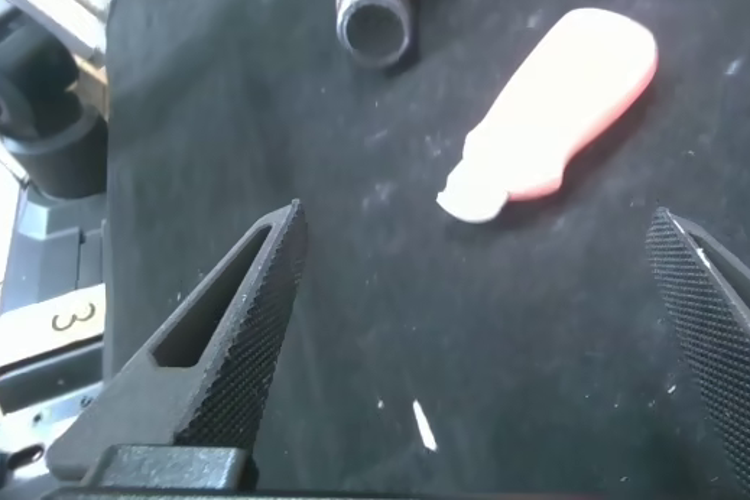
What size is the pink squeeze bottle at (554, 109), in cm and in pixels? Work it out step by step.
Physical span: about 12.0 cm
Endpoints: (461, 218), (630, 21)
Apparent span = sqrt((630 - 461)^2 + (218 - 21)^2) = 260 px
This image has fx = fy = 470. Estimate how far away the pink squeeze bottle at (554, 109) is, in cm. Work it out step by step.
Distance = focal length * physical span / apparent span = 470 * 12.0 / 260 = 21.7 cm
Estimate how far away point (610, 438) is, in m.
0.170
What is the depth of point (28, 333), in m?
0.378
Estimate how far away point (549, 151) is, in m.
0.210
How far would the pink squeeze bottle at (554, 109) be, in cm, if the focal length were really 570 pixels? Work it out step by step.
Distance = focal length * physical span / apparent span = 570 * 12.0 / 260 = 26.3 cm
